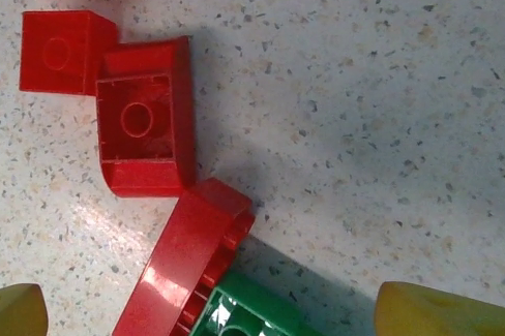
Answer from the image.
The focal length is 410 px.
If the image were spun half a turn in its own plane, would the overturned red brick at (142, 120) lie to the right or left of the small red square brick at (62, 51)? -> left
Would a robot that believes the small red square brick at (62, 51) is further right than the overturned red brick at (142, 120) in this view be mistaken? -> yes
